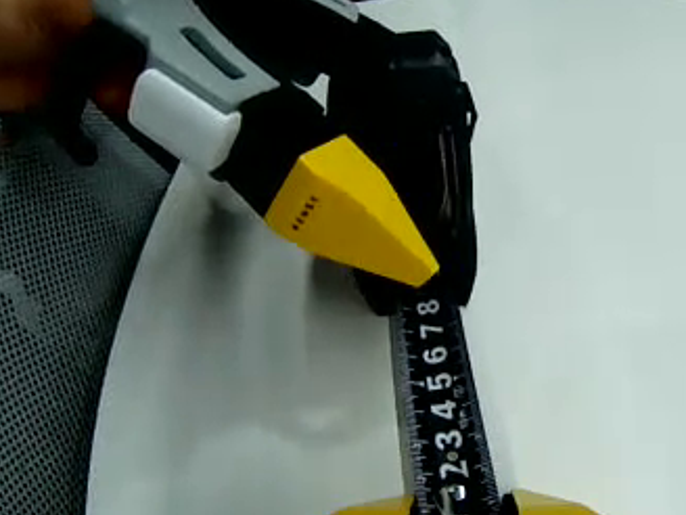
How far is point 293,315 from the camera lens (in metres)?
0.179

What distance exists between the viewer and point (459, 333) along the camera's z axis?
142mm

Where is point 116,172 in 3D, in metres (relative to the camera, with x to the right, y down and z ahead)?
(-0.150, -0.055, 0.259)

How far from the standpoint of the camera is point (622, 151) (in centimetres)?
19.4

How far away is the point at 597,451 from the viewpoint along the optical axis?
112 mm

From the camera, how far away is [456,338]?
14.1 cm

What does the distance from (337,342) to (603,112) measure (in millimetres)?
201

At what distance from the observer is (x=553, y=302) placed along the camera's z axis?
5.95 inches

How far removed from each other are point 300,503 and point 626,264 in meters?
0.153

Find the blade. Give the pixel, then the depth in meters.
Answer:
(433, 394), 0.128 meters

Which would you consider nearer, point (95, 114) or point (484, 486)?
point (484, 486)

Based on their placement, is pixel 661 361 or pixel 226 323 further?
pixel 226 323

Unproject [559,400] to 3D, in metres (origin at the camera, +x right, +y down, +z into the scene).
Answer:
(0.069, 0.047, 0.127)

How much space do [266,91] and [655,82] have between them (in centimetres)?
26.9

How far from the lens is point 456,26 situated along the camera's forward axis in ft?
1.116

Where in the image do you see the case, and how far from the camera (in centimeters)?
[427,162], 12.8 centimeters

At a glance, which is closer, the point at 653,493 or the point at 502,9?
the point at 653,493

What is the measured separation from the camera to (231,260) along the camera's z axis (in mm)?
211

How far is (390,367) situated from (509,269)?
2.41 inches
